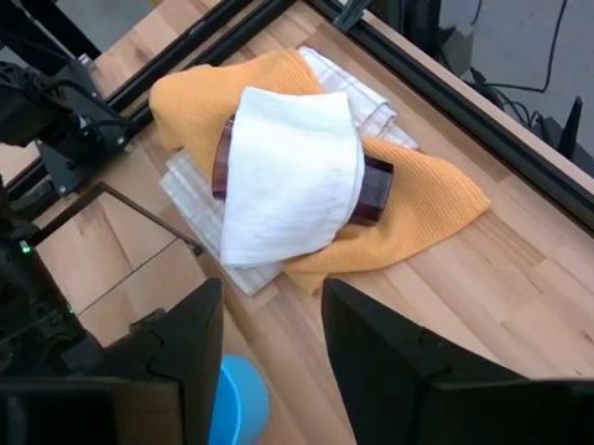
**Compared to 28 cm, is the white cloth located at (x=295, y=165) wider? Write 1 for yes and 0 for no.**
0

**What is the distance between the yellow cloth located at (x=437, y=202) and the white cloth located at (x=295, y=165), measured point to point (centimetres)?**
14.7 cm.

**Could you estimate how far the white cloth located at (x=295, y=165) is from the camera (centimetres)?**
35.5 cm.

